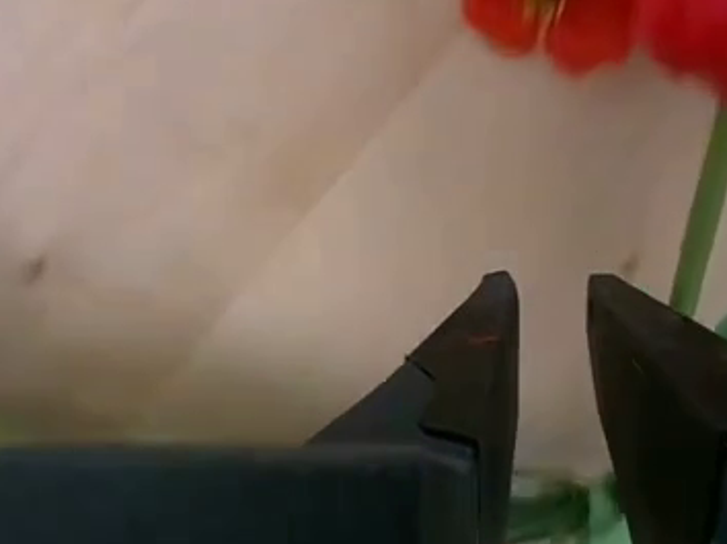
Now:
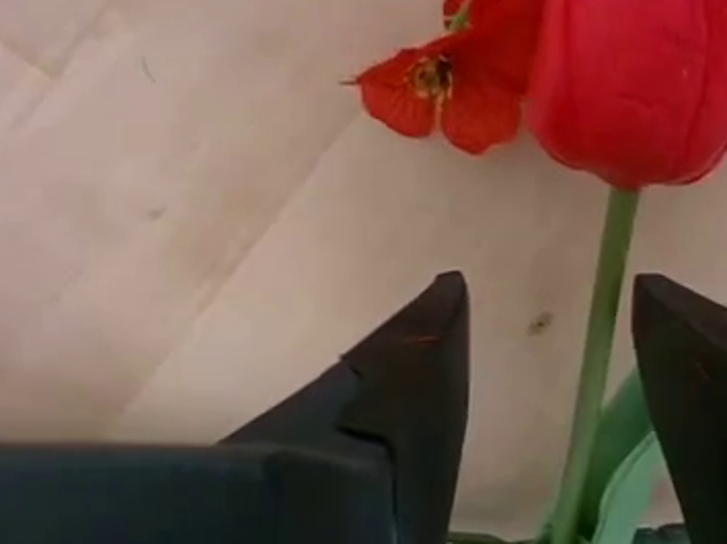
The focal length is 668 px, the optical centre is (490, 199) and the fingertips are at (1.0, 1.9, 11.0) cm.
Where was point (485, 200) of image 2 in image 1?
[583, 131]
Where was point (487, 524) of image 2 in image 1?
[560, 460]
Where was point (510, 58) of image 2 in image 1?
out of view
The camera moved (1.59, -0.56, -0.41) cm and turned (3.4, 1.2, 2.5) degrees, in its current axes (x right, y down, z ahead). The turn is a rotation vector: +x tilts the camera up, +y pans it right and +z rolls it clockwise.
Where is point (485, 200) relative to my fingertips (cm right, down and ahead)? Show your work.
In image 1: (583, 131)
Lens distortion: small
Without the rotation = (583, 131) rotated by (-3.4, -1.2, -2.5) degrees = (566, 167)
Parallax in x = 566 - 485 = 81 px
Pixels from centre = 566 - 490 = 76 px
Depth = (focal length * move right - pixels from centre * move ahead) / parallax = (668 * 1.59 - 76 * (-0.41)) / 81 = (1062.12 - (-31.16)) / 81 = 1093.28 / 81 = 13.5 cm
Right of the camera = (x - centre x) * depth / focal length = (485 - 490) * 13.5 / 668 = -0.1 cm
Down from the camera = (y - centre y) * depth / focal length = (200 - 199) * 13.5 / 668 = 0.0 cm
From the fingertips = (right, down, depth) - fingertips = (-0.1, 0.0, 13.5) - (1.0, 1.9, 11.0) = (-1.1, -1.9, 2.5) cm
Is that point where the fingertips would close? no
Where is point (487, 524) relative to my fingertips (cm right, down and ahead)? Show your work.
In image 1: (560, 460)
Lens distortion: small
Without the rotation = (560, 460) rotated by (-3.4, -1.2, -2.5) degrees = (560, 503)
Parallax in x = 560 - 487 = 73 px
Pixels from centre = 560 - 490 = 70 px
Depth = (focal length * move right - pixels from centre * move ahead) / parallax = (668 * 1.59 - 70 * (-0.41)) / 73 = (1062.12 - (-28.7)) / 73 = 1090.82 / 73 = 14.9 cm
Right of the camera = (x - centre x) * depth / focal length = (487 - 490) * 14.9 / 668 = -0.1 cm
Down from the camera = (y - centre y) * depth / focal length = (524 - 199) * 14.9 / 668 = 7.2 cm
From the fingertips = (right, down, depth) - fingertips = (-0.1, 7.2, 14.9) - (1.0, 1.9, 11.0) = (-1.1, 5.3, 3.9) cm
Is that point where the fingertips would close? no
